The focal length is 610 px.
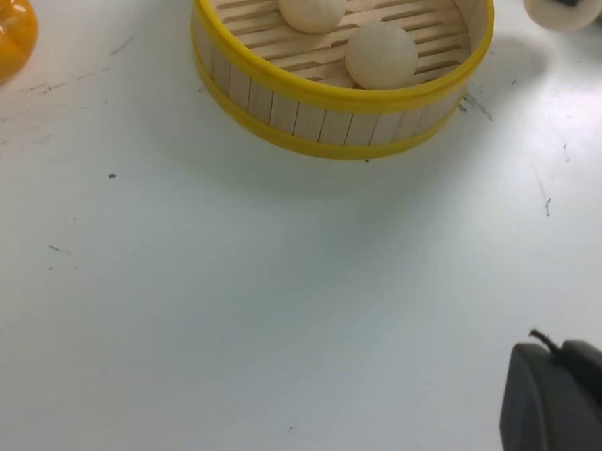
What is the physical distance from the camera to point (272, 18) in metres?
0.465

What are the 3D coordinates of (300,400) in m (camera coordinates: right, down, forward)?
(0.000, 0.101, 0.350)

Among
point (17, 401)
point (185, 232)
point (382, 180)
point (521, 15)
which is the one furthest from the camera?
point (521, 15)

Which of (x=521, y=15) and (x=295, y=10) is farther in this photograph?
(x=521, y=15)

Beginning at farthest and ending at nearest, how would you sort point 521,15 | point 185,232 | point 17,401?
point 521,15 → point 185,232 → point 17,401

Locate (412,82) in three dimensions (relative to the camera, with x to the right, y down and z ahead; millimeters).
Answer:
(82, -105, 449)

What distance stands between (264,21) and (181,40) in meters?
0.067

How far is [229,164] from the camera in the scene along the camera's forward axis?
42.5 centimetres

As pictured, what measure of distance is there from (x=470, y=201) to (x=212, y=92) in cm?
20.3

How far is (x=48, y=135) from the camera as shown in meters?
0.417

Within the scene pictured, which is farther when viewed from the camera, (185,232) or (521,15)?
(521,15)

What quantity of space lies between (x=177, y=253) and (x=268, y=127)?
11.1cm

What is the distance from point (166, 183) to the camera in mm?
411

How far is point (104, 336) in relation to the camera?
35.3 centimetres

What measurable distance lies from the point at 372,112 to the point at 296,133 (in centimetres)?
5.7

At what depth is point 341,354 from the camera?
1.204ft

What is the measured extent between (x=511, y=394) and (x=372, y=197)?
32.1 cm

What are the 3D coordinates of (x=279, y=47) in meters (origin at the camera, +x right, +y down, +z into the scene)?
(-0.016, -0.131, 0.452)

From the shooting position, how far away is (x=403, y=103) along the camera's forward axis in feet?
1.309

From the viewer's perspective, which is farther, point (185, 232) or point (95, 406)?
point (185, 232)

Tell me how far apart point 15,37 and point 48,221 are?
0.122 m

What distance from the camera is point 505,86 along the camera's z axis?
1.650 ft

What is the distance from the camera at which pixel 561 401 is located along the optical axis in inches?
3.67
